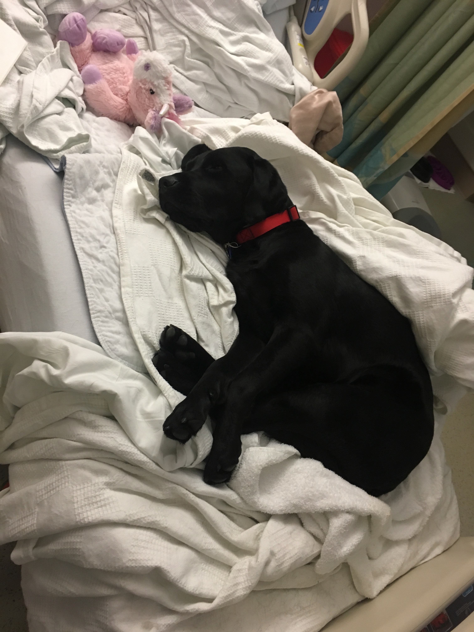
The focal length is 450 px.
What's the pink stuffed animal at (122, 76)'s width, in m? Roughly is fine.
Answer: Roughly 0.18 metres
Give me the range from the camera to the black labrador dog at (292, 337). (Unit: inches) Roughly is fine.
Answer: Roughly 31 inches
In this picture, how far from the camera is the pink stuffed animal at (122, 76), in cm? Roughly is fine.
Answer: Roughly 104 centimetres
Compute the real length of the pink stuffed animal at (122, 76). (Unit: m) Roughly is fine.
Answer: Roughly 0.35 metres
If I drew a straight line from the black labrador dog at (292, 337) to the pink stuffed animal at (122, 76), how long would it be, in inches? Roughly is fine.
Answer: Roughly 29 inches
